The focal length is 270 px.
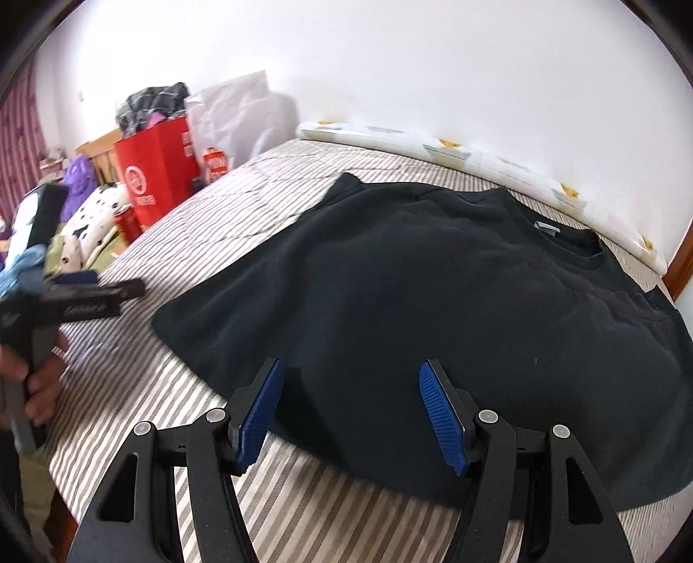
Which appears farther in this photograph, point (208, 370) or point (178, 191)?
point (178, 191)

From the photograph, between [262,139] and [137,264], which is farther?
[262,139]

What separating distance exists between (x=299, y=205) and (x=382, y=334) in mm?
216

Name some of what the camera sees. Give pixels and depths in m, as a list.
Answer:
- striped mattress (225, 225): 0.276 m
- black T-shirt (455, 295): 0.169 m

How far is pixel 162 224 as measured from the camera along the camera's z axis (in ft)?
0.923

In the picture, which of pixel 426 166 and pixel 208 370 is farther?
pixel 426 166

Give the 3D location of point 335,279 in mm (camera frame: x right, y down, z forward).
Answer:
(-10, -7, 175)

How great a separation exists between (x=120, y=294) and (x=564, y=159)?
64.4 cm

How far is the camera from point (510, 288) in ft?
0.567

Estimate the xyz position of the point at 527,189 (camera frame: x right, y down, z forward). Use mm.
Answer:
(304, -175, 368)

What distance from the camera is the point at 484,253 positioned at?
0.196m

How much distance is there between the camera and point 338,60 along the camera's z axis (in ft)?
1.251

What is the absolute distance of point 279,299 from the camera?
16.8 centimetres

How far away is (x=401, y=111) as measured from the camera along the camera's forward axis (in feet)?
1.364

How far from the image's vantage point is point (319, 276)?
0.180 m

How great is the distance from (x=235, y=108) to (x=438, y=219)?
1.546 feet

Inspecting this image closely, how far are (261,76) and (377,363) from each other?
57.4 centimetres

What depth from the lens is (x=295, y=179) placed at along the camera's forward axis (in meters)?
0.356
